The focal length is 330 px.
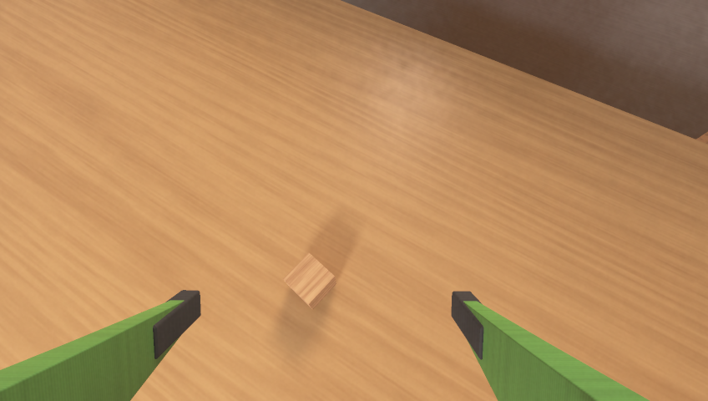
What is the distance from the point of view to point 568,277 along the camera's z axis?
249 mm

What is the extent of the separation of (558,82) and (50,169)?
685 millimetres

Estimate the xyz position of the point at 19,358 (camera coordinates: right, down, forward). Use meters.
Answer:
(-0.228, 0.108, 0.224)

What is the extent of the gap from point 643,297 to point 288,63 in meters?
0.372

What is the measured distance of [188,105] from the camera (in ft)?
1.059

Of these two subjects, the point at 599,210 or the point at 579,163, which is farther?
the point at 579,163

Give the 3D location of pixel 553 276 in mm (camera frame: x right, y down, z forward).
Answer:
(151, 57, 250)

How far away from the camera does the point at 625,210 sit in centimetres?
27.4

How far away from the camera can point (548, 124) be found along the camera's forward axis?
1.029 feet

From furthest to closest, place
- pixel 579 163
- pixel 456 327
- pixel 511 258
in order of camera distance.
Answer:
pixel 579 163
pixel 511 258
pixel 456 327

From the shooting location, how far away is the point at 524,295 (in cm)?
24.3

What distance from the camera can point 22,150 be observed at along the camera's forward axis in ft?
0.981

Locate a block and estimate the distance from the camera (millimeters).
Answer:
(311, 281), 223 millimeters

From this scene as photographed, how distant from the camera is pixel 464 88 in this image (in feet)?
1.095

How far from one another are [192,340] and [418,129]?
252 mm

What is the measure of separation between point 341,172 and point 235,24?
0.762 feet

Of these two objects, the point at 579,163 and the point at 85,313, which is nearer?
the point at 85,313

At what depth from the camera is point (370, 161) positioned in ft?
0.967
